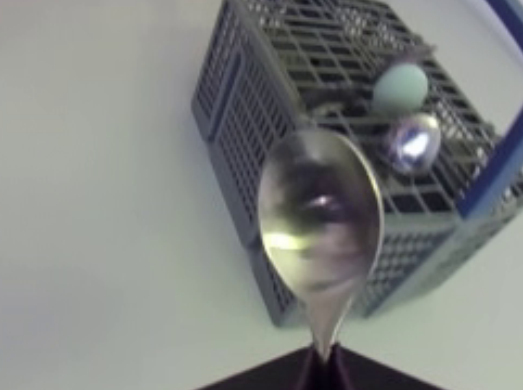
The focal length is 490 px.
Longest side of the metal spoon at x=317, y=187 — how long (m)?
about 0.038 m
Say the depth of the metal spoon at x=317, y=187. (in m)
about 0.108 m
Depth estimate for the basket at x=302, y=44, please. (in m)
about 0.289 m
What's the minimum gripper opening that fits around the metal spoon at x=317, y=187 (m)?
about 0.027 m
